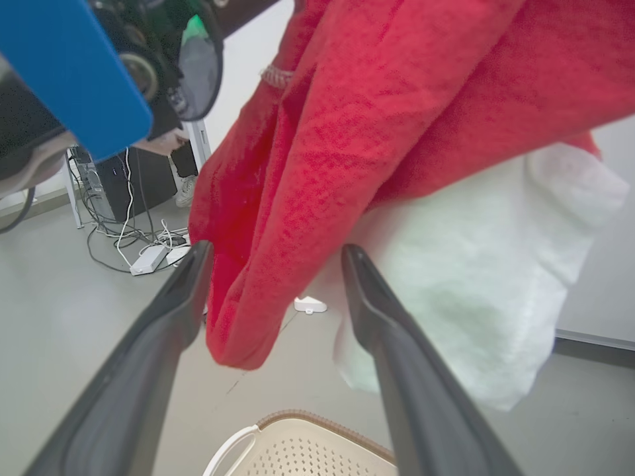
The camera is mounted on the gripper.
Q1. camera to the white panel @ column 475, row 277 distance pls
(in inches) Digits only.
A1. 4.2

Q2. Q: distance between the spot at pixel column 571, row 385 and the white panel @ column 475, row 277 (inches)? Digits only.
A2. 30.6

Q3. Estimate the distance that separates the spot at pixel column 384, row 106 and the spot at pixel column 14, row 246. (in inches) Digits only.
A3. 90.9

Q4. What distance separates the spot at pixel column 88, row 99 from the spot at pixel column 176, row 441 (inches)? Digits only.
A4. 29.1

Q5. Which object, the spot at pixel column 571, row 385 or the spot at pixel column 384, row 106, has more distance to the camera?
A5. spot at pixel column 571, row 385

